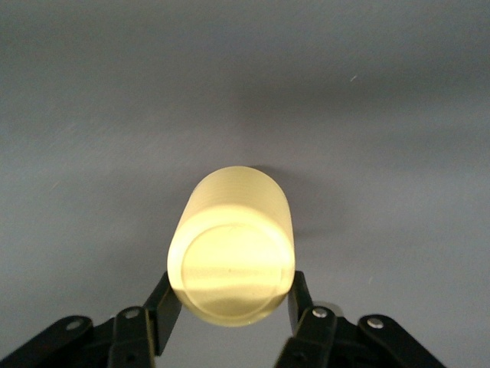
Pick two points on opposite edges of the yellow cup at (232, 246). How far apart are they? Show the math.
Actual span ≈ 5.6 cm
Endpoints: (170, 246), (293, 246)
Span in pixels = 293 − 170 = 123 px
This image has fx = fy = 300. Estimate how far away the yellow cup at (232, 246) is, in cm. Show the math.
Distance from the camera = focal length × actual span / span in pixels = 300 × 5.6 / 123 = 13.7 cm
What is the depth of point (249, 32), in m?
0.216
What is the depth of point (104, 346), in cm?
10.3
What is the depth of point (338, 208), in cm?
24.1
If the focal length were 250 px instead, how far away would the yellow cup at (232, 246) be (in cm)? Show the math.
Distance from the camera = focal length × actual span / span in pixels = 250 × 5.6 / 123 = 11.4 cm
